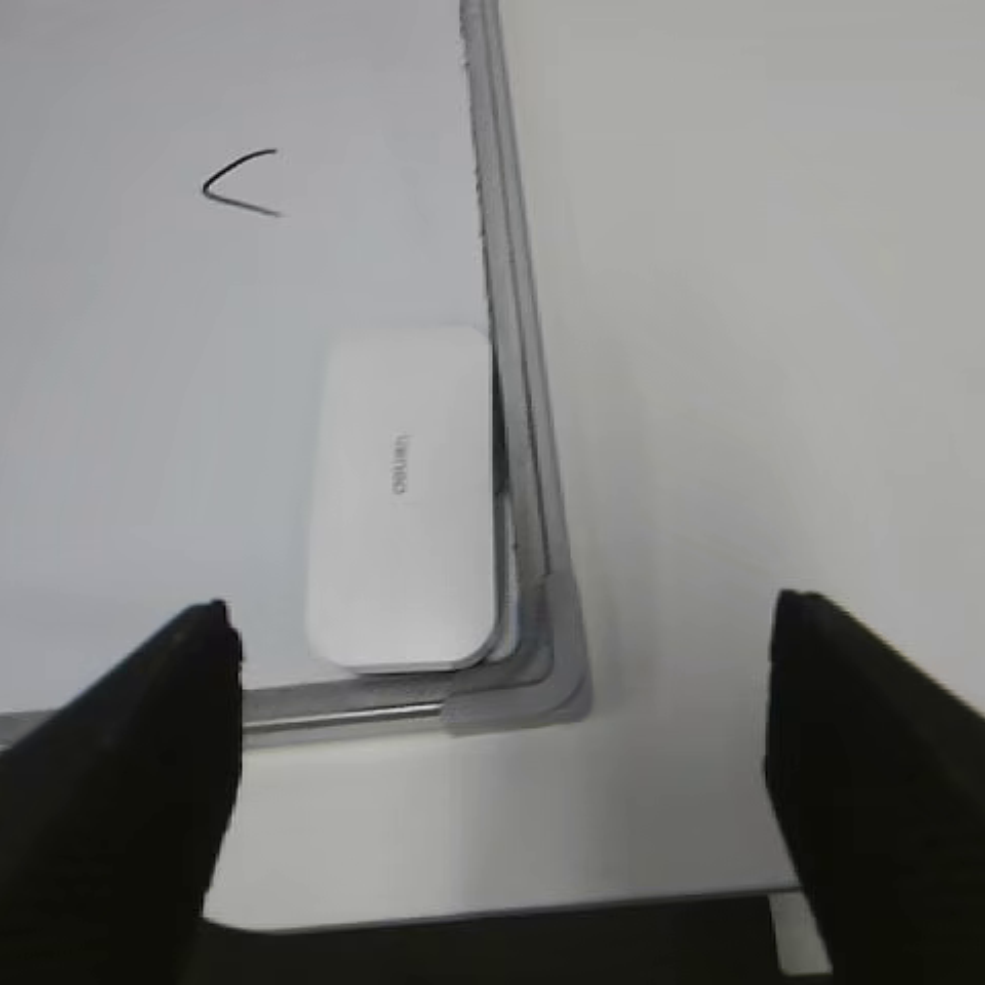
(1) Along the gripper's forward direction, how far do the fingertips have left to the eraser? Roughly is fine. It may not be in the frame, in which case answer "None".
Solution: About 0.20m
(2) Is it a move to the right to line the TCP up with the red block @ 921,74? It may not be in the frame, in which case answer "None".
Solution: None
